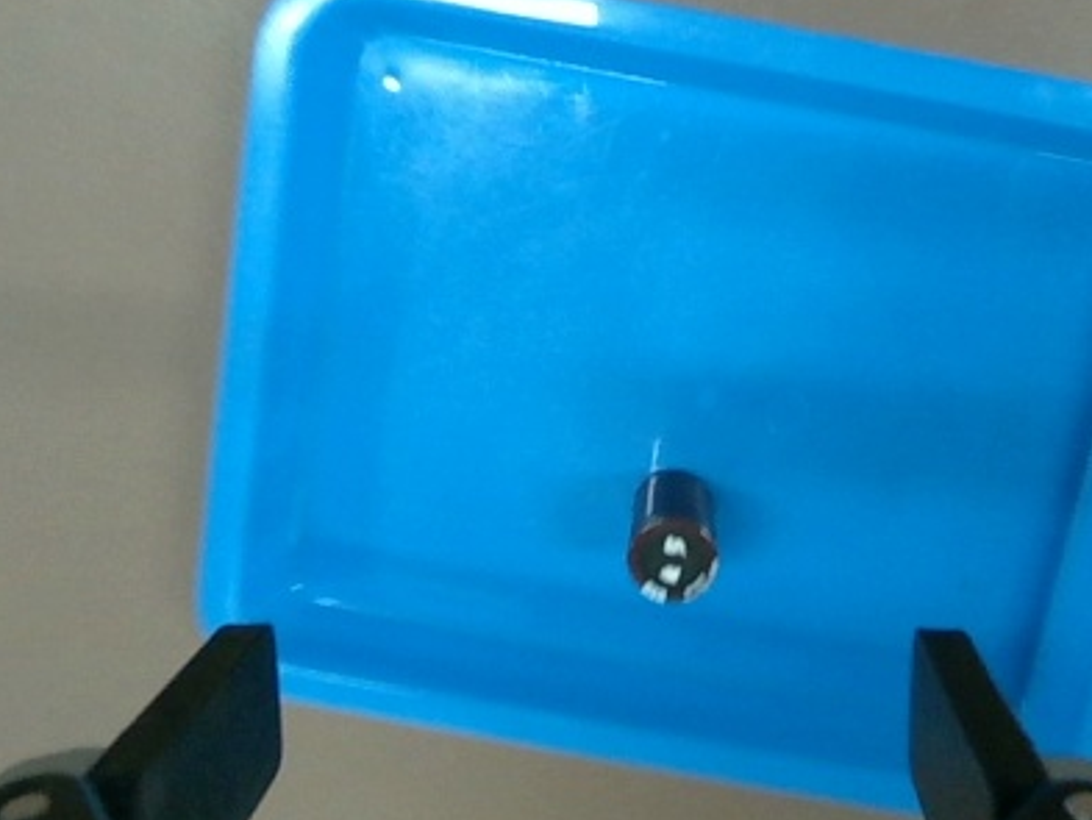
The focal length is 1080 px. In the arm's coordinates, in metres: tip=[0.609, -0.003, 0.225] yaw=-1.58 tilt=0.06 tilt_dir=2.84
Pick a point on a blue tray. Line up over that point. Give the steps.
Blue tray: pixel (571, 243)
Spot straight below the gripper: (644, 362)
Gap right in the image ≈ -0.024 m
Gap up in the image ≈ 0.045 m
Image right, in the arm's axes = (cos(yaw), sin(yaw)) = (cos(-1.58), sin(-1.58)) = (-0.009, -1.000)
Image up, in the arm's axes = (-sin(yaw), cos(yaw)) = (1.000, -0.009)
Move = gap right × image right + gap up × image up = -0.024 × (-0.009, -1.000) + 0.045 × (1.000, -0.009) = (0.045, 0.024) m
Goal = tip + move = (0.609, -0.003) + (0.045, 0.024) = (0.654, 0.021) m
Distance to move = √(0.045² + 0.024²) = 0.051 m
Lined up before the move (within 0.02 m)? 0.051 ≥ 0.02, so no
